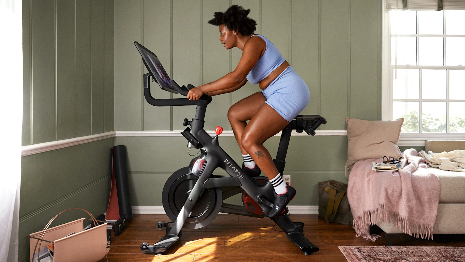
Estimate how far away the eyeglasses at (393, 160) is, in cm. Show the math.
Edge pixels: (382, 159), (401, 160)
Real size ≈ 14.9 cm
Size in the image = √((401 - 382)² + (160 - 159)²) = 19 px
Focal length ≈ 290 px
Distance = focal length · real size / size in the image = 290 · 14.9 / 19 = 227.4 cm
